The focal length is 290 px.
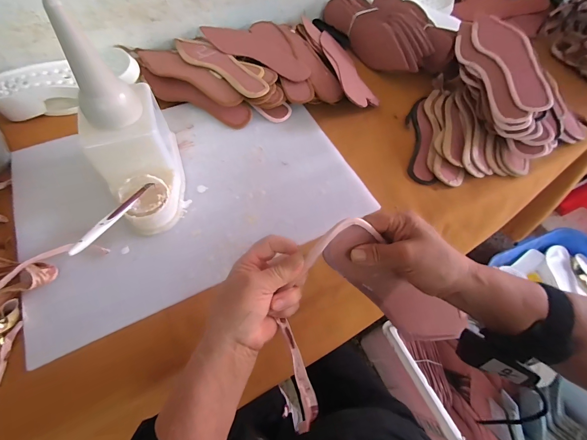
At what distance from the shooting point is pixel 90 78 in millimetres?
340

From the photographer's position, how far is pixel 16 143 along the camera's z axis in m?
0.515

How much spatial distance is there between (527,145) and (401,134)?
20.8 centimetres

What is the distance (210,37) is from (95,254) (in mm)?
493

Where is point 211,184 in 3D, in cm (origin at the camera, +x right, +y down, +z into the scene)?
(-13.7, -5.9, 47.8)

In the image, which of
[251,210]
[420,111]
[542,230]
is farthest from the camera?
[542,230]

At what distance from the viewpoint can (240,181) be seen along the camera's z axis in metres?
0.484

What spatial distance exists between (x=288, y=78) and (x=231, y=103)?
0.127 m

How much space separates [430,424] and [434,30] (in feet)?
3.033

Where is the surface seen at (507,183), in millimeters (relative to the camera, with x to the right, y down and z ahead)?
(388, -66, 520)

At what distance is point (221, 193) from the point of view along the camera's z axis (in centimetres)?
47.3

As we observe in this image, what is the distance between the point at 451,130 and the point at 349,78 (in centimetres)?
21.9

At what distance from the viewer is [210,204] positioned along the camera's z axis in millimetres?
462

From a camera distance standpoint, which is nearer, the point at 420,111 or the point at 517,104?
the point at 517,104

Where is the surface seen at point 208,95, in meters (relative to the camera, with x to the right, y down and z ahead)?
(-0.160, -0.235, 0.541)

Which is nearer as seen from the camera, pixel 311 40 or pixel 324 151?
pixel 324 151

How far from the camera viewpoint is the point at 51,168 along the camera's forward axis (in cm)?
50.3

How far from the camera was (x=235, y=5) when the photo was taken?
62.0 cm

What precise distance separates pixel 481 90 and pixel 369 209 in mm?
321

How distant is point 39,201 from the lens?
47.5cm

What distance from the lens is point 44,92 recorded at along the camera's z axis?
534 mm

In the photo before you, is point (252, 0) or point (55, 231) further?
point (252, 0)

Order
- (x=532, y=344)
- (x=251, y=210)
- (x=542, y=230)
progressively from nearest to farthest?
(x=532, y=344) → (x=251, y=210) → (x=542, y=230)
